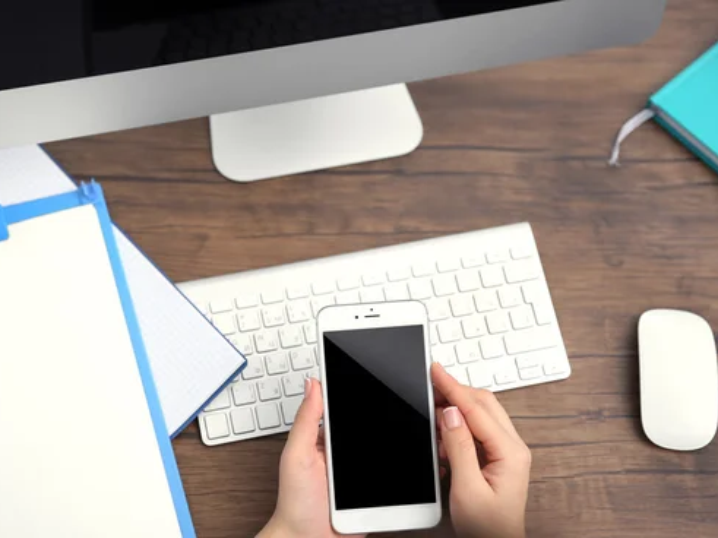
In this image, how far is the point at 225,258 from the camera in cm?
79

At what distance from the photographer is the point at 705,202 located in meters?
0.84

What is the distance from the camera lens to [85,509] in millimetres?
655

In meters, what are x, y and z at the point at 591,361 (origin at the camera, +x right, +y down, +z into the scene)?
(0.21, 0.08, 0.77)

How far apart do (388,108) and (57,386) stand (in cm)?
41

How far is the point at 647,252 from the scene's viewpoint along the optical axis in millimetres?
821

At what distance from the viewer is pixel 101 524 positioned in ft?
2.15

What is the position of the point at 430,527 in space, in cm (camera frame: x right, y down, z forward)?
(6, 20, 68)

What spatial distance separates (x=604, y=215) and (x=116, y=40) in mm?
475

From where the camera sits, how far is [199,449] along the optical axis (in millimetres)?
726

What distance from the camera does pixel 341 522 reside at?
68cm

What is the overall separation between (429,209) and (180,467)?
0.33 meters

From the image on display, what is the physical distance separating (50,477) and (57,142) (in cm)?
34

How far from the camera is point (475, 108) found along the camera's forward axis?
88 cm

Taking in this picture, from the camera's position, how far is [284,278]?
30.3 inches

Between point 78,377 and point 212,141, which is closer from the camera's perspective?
point 78,377

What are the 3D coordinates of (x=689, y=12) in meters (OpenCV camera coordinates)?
(0.35, -0.27, 0.93)

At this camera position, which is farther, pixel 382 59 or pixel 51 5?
pixel 382 59

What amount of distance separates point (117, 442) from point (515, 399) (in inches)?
13.2

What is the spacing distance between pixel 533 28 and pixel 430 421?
1.11 feet
